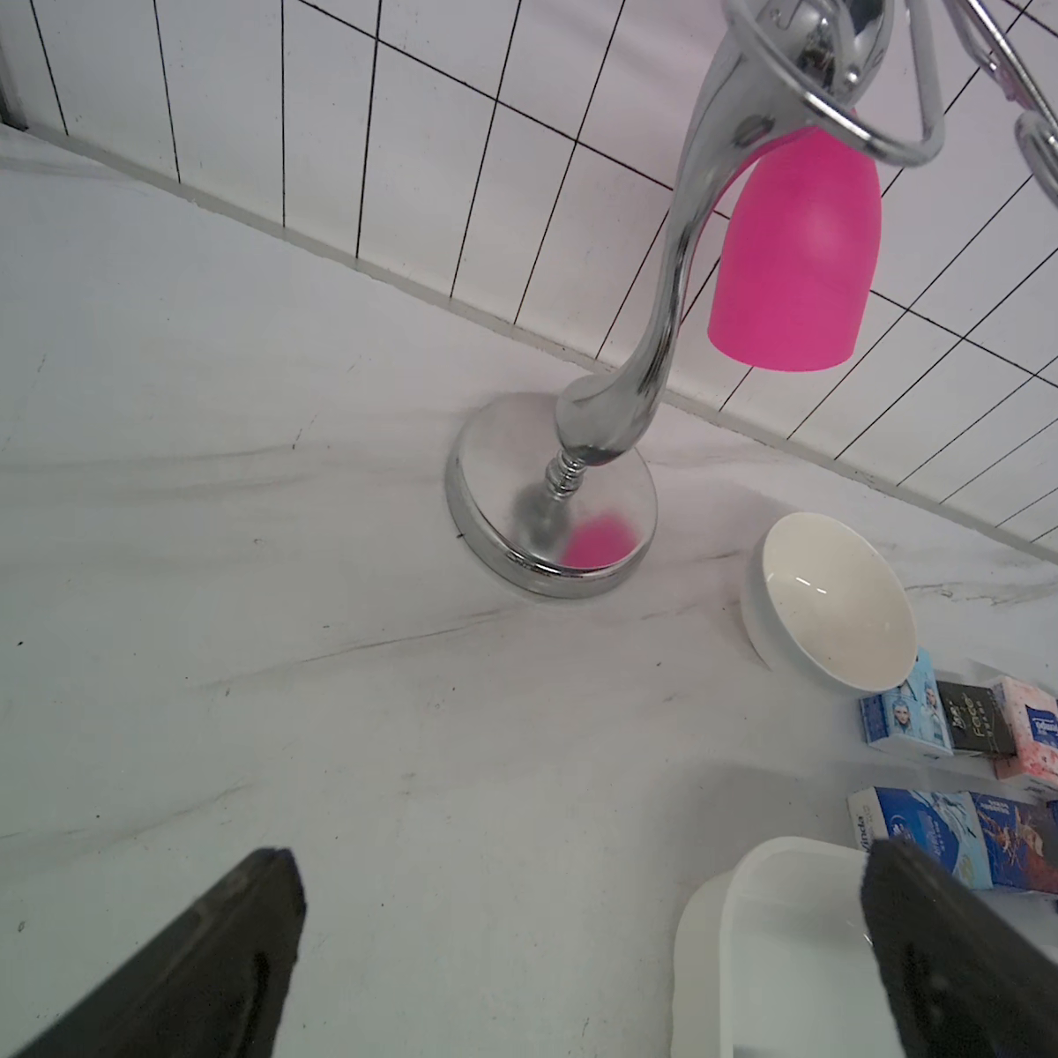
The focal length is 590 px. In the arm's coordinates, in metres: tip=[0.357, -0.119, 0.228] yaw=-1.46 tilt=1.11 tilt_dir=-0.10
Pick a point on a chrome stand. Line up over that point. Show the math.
Chrome stand: at (550, 487)
Where the gripper would land: (369, 929)
Offset right in the image ≈ 0.069 m
Offset up in the image ≈ 0.227 m
Image right, in the arm's axes = (cos(yaw), sin(yaw)) = (cos(-1.46), sin(-1.46)) = (0.111, -0.994)
Image up, in the arm's axes = (-sin(yaw), cos(yaw)) = (0.994, 0.111)
Move = offset right × image right + offset up × image up = 0.069 × (0.111, -0.994) + 0.227 × (0.994, 0.111) = (0.233, -0.043) m
Goal = tip + move = (0.357, -0.119) + (0.233, -0.043) = (0.590, -0.162) m
Distance to move = √(0.233² + (-0.043)²) = 0.237 m
Already lined up (within 0.02 m)? 0.237 ≥ 0.02, so no
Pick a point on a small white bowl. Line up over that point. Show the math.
Small white bowl: at (827, 611)
Where the gripper would land: (369, 929)
Offset right in the image ≈ 0.282 m
Offset up in the image ≈ 0.184 m
Image right, in the arm's axes = (cos(yaw), sin(yaw)) = (cos(-1.46), sin(-1.46)) = (0.111, -0.994)
Image up, in the arm's axes = (-sin(yaw), cos(yaw)) = (0.994, 0.111)
Move = offset right × image right + offset up × image up = 0.282 × (0.111, -0.994) + 0.184 × (0.994, 0.111) = (0.214, -0.260) m
Goal = tip + move = (0.357, -0.119) + (0.214, -0.260) = (0.571, -0.379) m
Distance to move = √(0.214² + (-0.260)²) = 0.337 m
Already lined up (within 0.02 m)? 0.337 ≥ 0.02, so no
